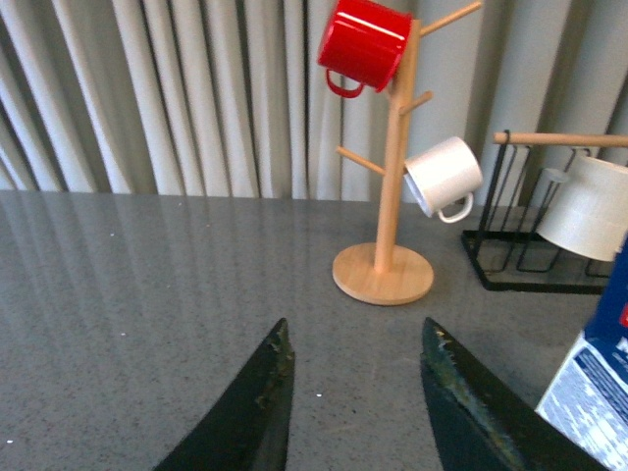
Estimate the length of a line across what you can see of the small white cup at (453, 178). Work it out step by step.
True size: about 8.6 cm
Opposite edges: (415, 199), (479, 166)
Apparent size = sqrt((479 - 415)^2 + (199 - 166)^2) = 72 px
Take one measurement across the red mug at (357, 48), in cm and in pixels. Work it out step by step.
True size: about 6.9 cm
Opposite edges: (323, 36), (399, 63)
Apparent size = sqrt((399 - 323)^2 + (63 - 36)^2) = 81 px
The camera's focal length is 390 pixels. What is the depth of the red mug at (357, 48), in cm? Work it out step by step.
Distance from the camera = focal length * true size / apparent size = 390 * 6.9 / 81 = 33.2 cm
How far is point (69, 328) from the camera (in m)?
0.42
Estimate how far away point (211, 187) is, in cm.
71.6
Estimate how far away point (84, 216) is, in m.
0.66
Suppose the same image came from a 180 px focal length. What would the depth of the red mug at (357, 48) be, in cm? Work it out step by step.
Distance from the camera = focal length * true size / apparent size = 180 * 6.9 / 81 = 15.3 cm
